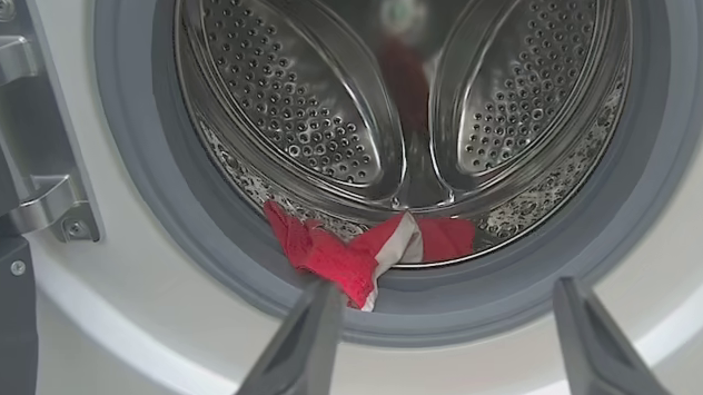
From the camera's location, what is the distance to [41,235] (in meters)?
0.319

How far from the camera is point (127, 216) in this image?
317mm

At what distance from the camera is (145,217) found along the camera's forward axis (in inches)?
12.48

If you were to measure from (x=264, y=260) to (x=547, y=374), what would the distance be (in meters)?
0.190

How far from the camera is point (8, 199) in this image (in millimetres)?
268

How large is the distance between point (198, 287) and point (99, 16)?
0.156 metres

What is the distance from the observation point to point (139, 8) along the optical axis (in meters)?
0.261

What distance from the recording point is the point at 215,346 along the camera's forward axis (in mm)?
351

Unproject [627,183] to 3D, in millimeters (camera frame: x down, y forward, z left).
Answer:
(-8, 275, -149)

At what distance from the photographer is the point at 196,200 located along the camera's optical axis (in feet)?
1.031

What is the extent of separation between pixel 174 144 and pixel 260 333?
4.94 inches

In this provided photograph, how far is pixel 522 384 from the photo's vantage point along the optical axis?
33.4cm

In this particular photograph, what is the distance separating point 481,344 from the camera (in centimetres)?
32.3

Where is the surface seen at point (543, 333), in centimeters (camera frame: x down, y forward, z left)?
(8.3, 31.7, -11.6)

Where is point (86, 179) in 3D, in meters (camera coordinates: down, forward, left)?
(-0.009, 0.306, 0.137)
